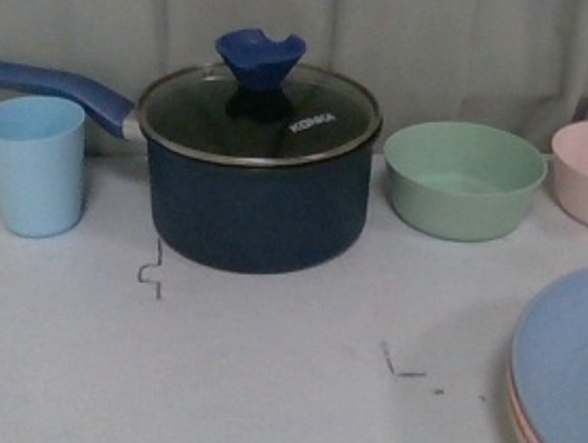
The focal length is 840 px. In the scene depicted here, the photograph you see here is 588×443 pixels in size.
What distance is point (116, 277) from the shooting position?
1.851 feet

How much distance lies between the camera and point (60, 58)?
638mm

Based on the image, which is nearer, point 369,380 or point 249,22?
point 369,380

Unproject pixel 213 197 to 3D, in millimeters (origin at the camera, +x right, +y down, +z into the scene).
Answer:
(-52, -16, 540)

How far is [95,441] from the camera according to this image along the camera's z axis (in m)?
0.44

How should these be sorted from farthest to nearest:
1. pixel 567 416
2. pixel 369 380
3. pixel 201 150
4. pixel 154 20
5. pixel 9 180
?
pixel 154 20, pixel 9 180, pixel 201 150, pixel 369 380, pixel 567 416

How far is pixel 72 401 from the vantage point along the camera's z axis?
46.3 cm

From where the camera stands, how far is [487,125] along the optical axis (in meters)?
0.72

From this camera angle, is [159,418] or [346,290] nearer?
[159,418]

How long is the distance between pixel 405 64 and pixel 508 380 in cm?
30.7

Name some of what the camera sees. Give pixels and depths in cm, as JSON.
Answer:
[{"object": "bench", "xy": [192, 412], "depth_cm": 46.1}]

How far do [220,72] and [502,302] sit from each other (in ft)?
0.84

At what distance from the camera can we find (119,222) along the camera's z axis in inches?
24.51

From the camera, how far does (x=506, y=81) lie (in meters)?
0.70

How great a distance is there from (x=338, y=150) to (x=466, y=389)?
16.5cm

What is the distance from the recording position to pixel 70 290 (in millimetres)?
550

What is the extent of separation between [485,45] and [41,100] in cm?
34.8

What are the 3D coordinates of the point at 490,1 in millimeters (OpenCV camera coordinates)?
(149, -168, 651)
